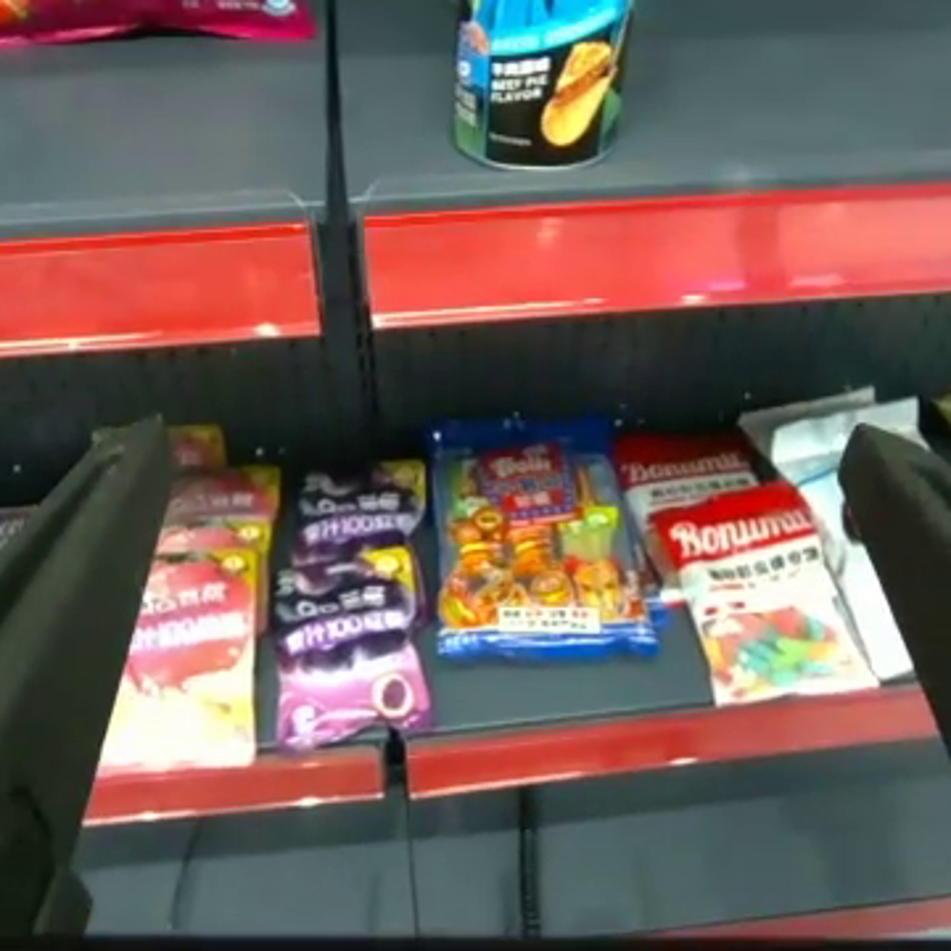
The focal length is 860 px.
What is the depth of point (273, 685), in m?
0.627
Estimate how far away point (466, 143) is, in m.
0.327
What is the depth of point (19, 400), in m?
0.711
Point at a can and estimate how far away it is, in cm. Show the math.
Pixel: (540, 48)
Opposite edges: (458, 84), (622, 84)
Span in pixels = 622 − 458 = 164 px
True span ≈ 6.0 cm
Depth = focal length × true span / span in pixels = 860 × 6.0 / 164 = 31.5 cm
